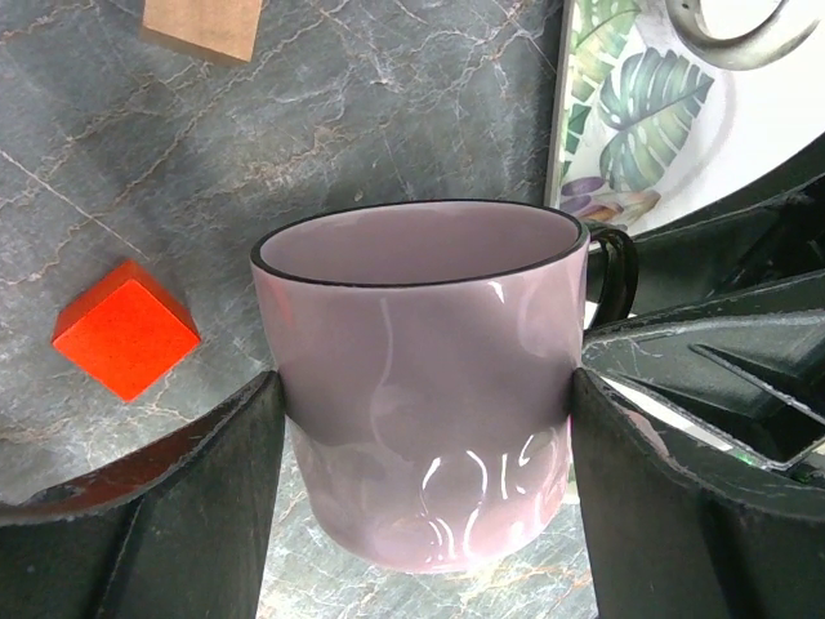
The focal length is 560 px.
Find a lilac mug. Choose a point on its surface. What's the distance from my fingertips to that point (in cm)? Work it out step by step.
Where the fingertips would meet: pixel (428, 380), depth ≈ 14.9 cm
Lilac mug: pixel (427, 297), depth ≈ 11.1 cm
Forward = object depth − fingertip depth = 11.1 − 14.9 = -3.8 cm
Right of the fingertips ≈ 0.0 cm
Down from the fingertips ≈ -2.1 cm
Total distance = √(forward² + right² + down²) = √((-3.8)² + 0.0² + (-2.1)²) = 4.3 cm
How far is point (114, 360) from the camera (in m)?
0.142
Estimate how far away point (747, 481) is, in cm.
7.7
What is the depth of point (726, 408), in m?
0.186
